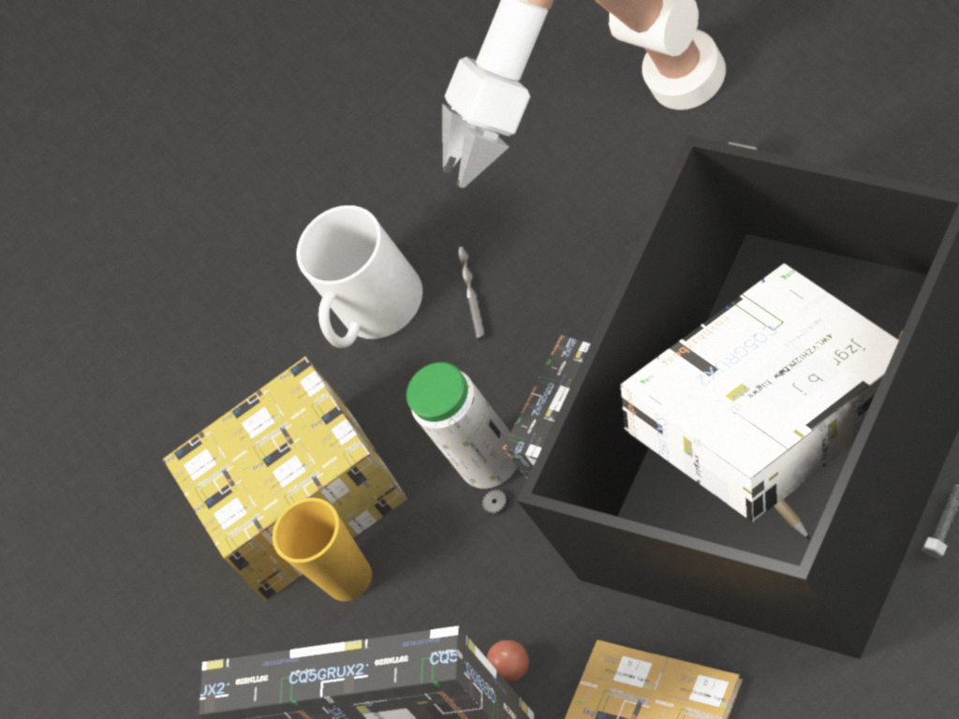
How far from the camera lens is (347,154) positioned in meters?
4.151

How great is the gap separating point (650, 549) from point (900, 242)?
1.323 ft

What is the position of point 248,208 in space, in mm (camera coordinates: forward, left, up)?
(4164, 240, 157)

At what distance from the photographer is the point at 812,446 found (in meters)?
3.616

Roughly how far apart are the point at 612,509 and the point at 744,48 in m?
0.529

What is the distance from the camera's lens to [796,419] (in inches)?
142.14

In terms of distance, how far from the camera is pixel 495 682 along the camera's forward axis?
12.006ft

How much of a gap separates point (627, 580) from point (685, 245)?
32.9 cm

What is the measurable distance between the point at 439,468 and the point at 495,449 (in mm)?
99

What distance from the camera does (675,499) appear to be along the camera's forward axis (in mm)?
3799

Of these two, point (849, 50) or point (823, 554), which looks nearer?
point (823, 554)

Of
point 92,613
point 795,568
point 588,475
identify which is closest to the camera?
point 795,568

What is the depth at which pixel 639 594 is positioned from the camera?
148.00 inches

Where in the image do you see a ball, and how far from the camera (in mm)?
(509, 659), 3741 mm

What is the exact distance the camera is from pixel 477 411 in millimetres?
3791

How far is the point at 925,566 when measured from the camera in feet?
12.040

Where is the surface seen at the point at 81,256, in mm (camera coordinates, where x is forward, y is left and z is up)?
(4215, 420, 109)

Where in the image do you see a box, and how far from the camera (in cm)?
[281,470], 386.2 cm
